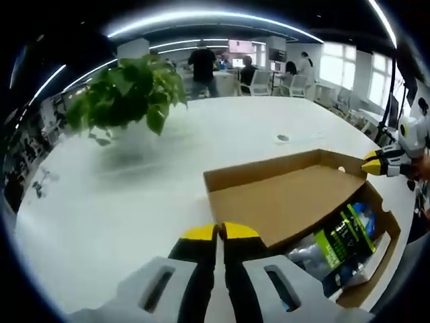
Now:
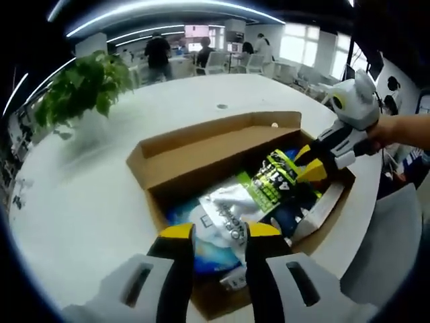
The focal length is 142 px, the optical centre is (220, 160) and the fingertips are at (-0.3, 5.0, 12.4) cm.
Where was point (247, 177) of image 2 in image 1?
[323, 236]
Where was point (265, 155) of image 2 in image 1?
[339, 211]
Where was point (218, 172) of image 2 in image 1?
[302, 233]
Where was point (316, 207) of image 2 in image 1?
[370, 262]
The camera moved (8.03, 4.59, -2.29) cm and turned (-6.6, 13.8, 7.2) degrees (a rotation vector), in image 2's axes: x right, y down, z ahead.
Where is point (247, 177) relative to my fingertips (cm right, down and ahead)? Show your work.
Same point in image 1: (323, 236)
Lens distortion: too large to triangulate
Estimated depth ≈ 21.0 cm
Right of the camera = (x - centre x) · depth / focal length = (247 - 220) · 21.0 / 142 = 4.0 cm
Down from the camera = (y - centre y) · depth / focal length = (177 - 160) · 21.0 / 142 = 2.5 cm
Offset = (right, down, depth) - fingertips = (4.0, 2.5, 21.0) - (-0.3, 5.0, 12.4) = (4.3, -2.5, 8.6) cm
Between the fingers? no
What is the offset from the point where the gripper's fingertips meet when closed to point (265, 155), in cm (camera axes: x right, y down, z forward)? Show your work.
Same point in image 1: (339, 211)
Lens distortion: too large to triangulate
Estimated depth ≈ 23.0 cm
Right of the camera ≈ 7.5 cm
Down from the camera ≈ -0.9 cm
Offset = (right, down, depth) - fingertips = (7.5, -0.9, 23.0) - (-0.3, 5.0, 12.4) = (7.8, -5.9, 10.6) cm
Between the fingers? no
